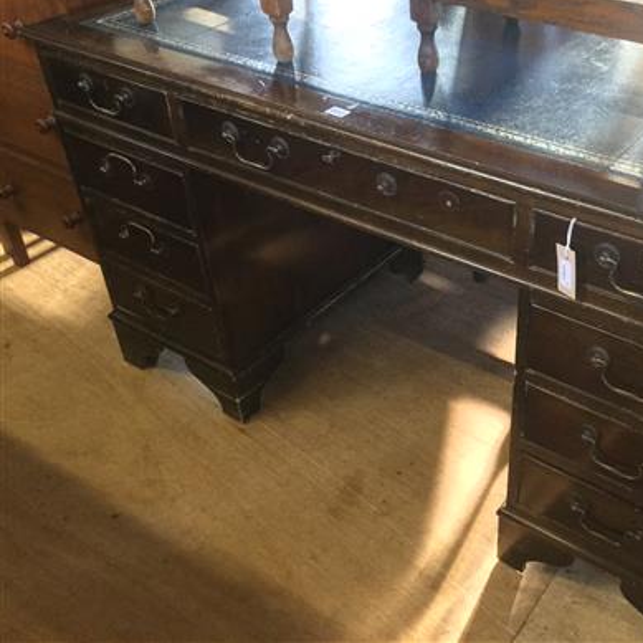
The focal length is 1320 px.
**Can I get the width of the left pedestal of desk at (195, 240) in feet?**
1.0 feet

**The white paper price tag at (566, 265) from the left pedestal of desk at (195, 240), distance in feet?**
2.3 feet

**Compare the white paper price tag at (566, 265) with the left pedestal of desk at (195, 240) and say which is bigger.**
The left pedestal of desk

